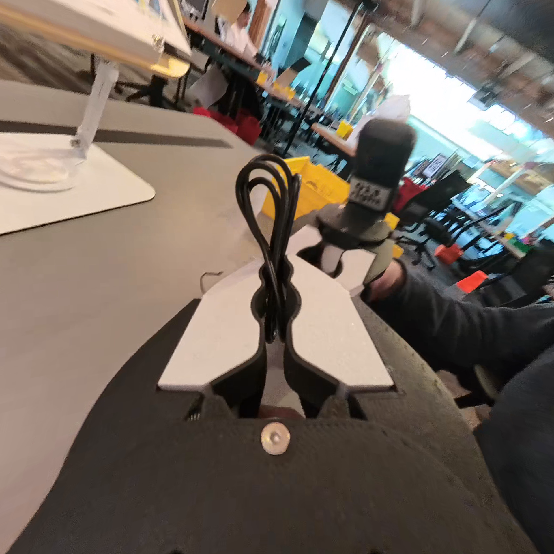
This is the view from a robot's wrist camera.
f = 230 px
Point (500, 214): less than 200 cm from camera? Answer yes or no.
no
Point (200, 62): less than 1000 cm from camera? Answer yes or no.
yes
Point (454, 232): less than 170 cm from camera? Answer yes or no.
no
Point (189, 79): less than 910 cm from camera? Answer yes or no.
yes
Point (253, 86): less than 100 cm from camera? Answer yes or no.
no
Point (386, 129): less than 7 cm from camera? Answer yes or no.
no
